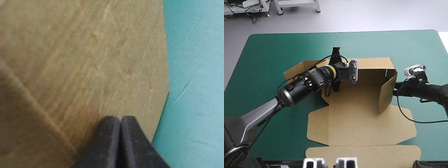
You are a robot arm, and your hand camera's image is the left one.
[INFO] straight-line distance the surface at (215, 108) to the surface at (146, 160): 15.8 cm
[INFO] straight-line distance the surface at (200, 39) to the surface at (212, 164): 10.4 cm
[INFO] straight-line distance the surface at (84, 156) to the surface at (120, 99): 4.7 cm
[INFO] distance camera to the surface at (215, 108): 22.8 cm
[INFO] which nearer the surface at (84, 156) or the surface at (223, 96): the surface at (84, 156)
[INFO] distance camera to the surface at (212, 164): 21.5 cm
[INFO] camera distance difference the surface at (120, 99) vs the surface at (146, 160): 4.6 cm
